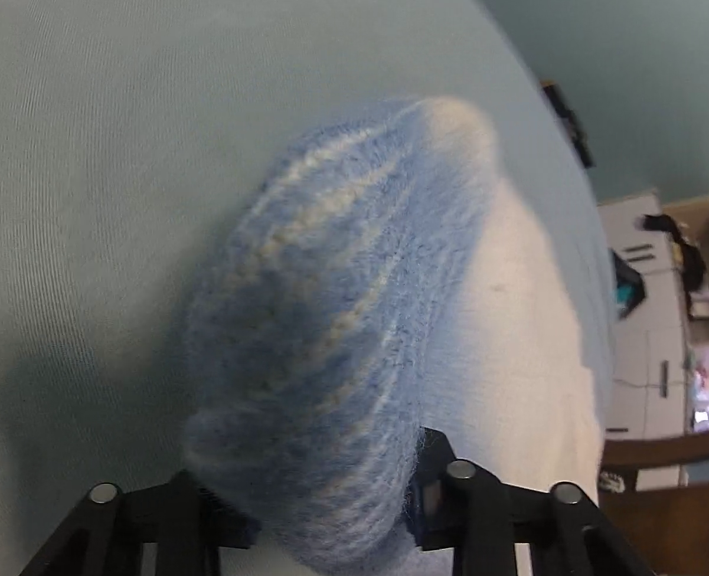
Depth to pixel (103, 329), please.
Looks like 9.1 cm.
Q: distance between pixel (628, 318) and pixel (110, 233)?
Somewhere around 152.6 cm.
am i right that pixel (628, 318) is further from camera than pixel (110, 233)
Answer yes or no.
yes
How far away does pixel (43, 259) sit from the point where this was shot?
8.0 cm or so.
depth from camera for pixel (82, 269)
About 8.8 cm from the camera.
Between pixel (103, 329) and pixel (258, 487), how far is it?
6.8 cm or so.
